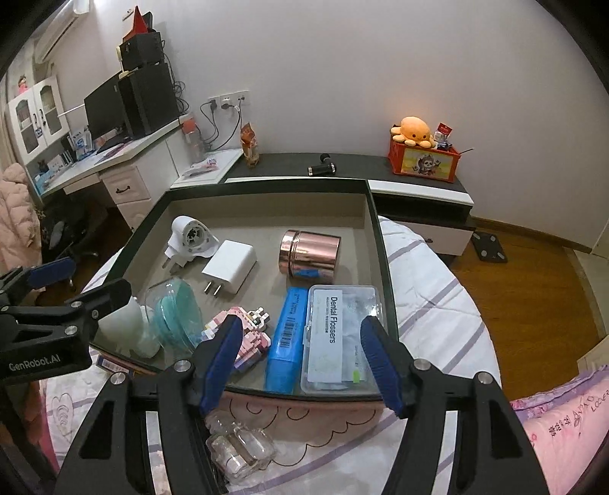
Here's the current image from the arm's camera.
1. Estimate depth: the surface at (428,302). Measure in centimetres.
around 20.6 centimetres
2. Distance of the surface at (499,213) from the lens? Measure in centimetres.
around 116.7 centimetres
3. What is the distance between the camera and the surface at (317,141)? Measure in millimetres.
around 1134 millimetres
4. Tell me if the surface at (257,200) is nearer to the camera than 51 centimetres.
yep
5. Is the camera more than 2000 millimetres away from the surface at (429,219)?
nope
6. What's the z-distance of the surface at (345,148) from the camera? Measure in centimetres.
around 113.6 centimetres
